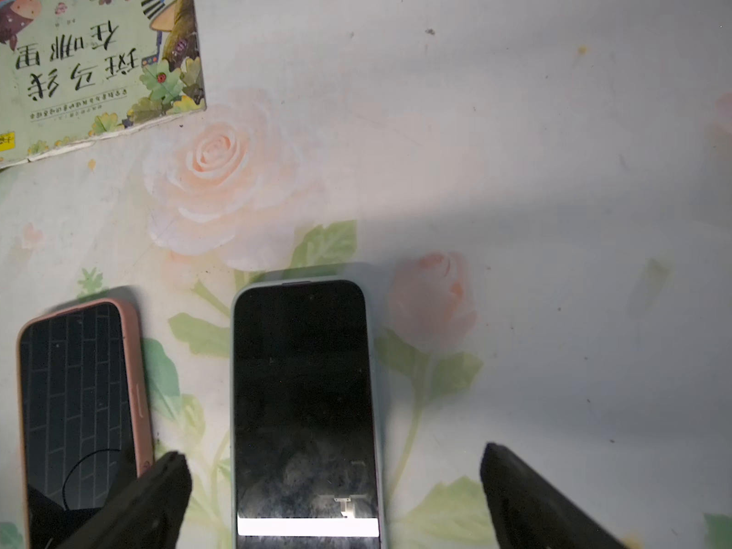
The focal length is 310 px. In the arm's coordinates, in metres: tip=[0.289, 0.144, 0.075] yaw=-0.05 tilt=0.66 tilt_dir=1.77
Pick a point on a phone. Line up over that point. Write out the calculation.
Phone: pixel (306, 454)
Spot straight below the gripper: (349, 418)
Error right in the image ≈ -0.021 m
Error up in the image ≈ -0.016 m
Image right, in the arm's axes = (cos(yaw), sin(yaw)) = (cos(-0.05), sin(-0.05)) = (0.999, -0.050)
Image up, in the arm's axes = (-sin(yaw), cos(yaw)) = (0.050, 0.999)
Move = error right · image right + error up · image up = -0.021 · (0.999, -0.050) + (-0.016) · (0.050, 0.999) = (-0.022, -0.015) m
Goal = tip + move = (0.289, 0.144) + (-0.022, -0.015) = (0.267, 0.129) m
Length of the move = √((-0.022)² + (-0.015)²) = 0.027 m
Already lined up (within 0.02 m)? 0.027 ≥ 0.02, so no
